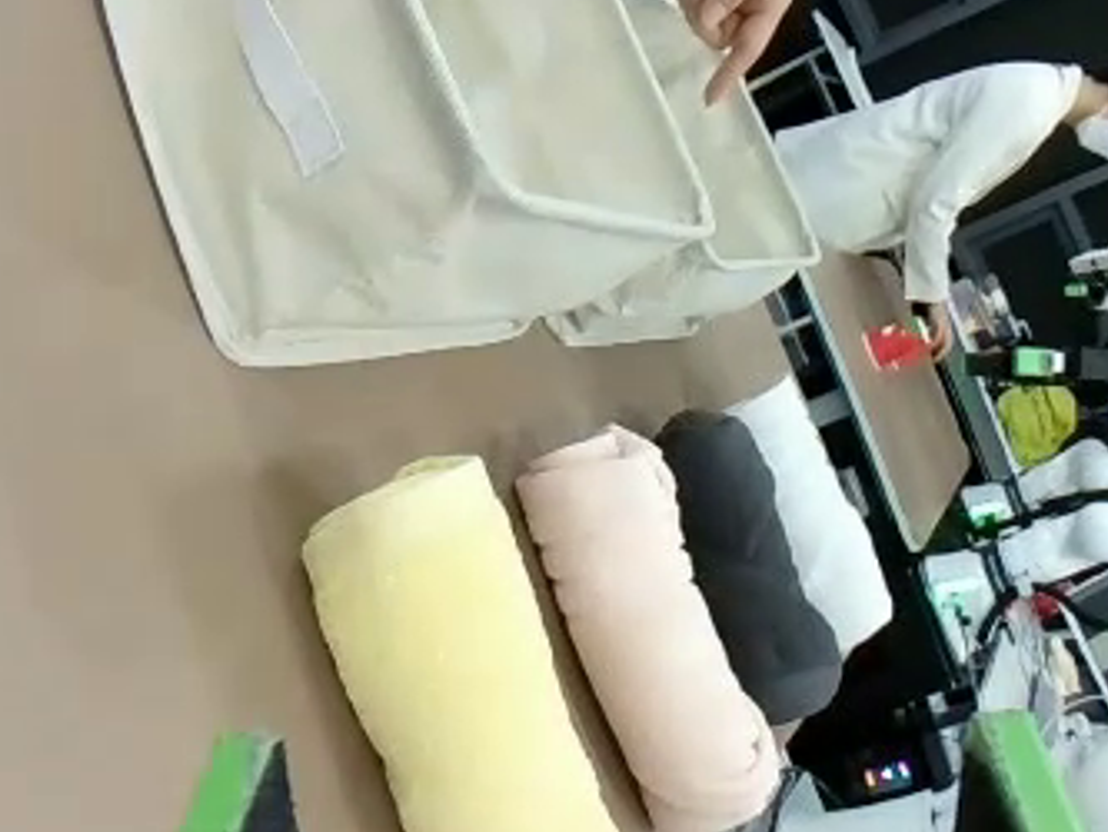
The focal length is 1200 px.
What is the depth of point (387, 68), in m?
0.417
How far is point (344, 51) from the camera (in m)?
0.423
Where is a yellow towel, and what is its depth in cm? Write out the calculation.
Position in the image: (480, 733)
Opposite edges: (386, 784), (571, 716)
Apparent span = √((571 − 386)² + (784 − 716)²) = 197 px
Actual span ≈ 7.4 cm
Distance = focal length × actual span / apparent span = 1200 × 7.4 / 197 = 45.1 cm
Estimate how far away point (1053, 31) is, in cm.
448.6
